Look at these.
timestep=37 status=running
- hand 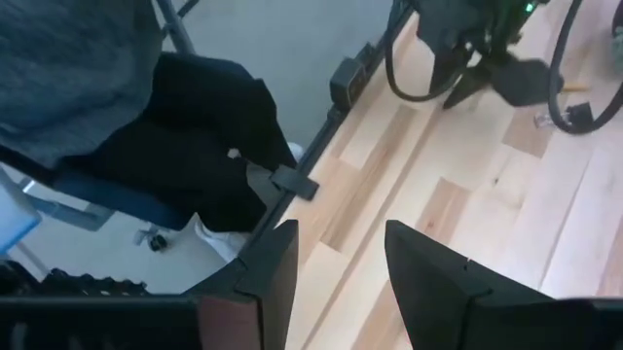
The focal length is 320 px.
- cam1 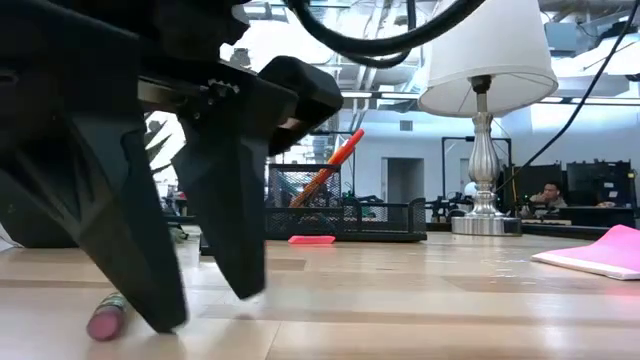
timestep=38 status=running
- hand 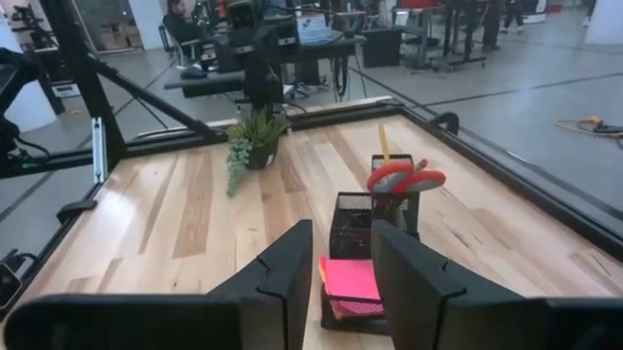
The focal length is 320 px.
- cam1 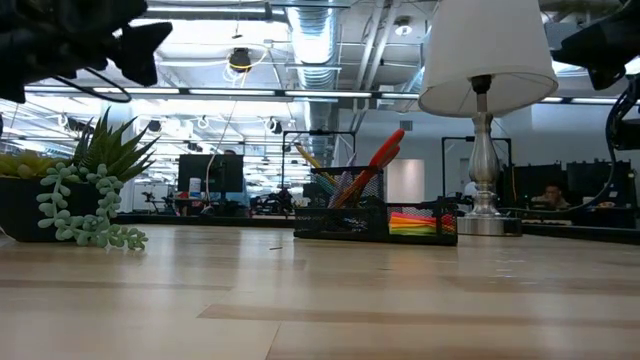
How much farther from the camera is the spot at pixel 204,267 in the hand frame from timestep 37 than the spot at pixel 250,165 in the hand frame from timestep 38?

58.1 centimetres

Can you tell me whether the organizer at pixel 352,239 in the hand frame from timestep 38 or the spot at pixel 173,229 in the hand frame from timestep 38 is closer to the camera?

the organizer at pixel 352,239 in the hand frame from timestep 38

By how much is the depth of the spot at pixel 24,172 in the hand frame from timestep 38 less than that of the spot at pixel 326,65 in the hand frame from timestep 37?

79.2 centimetres

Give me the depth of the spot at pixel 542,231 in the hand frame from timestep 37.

33.7 centimetres

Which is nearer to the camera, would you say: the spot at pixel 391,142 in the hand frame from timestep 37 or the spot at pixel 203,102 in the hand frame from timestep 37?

the spot at pixel 391,142 in the hand frame from timestep 37

